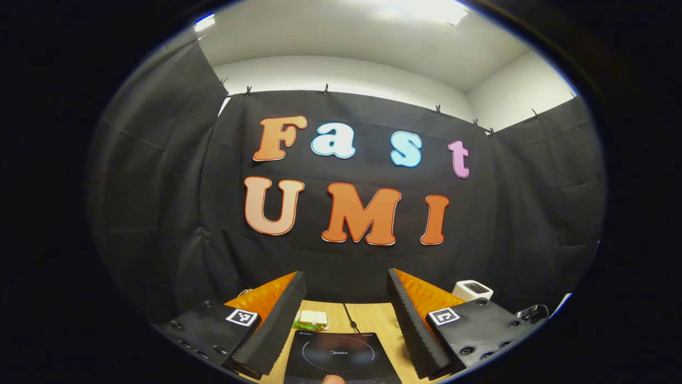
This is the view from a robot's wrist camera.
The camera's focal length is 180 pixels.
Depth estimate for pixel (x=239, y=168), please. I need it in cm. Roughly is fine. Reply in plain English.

Pixel (x=239, y=168) appears at a camera distance of 81 cm.

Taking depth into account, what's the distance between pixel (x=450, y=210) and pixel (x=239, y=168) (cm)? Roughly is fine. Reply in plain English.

Measured in 3D, the distance from pixel (x=450, y=210) to pixel (x=239, y=168) is 117 cm.

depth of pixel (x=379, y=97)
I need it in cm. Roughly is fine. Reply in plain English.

In camera coordinates, pixel (x=379, y=97) has a depth of 102 cm.

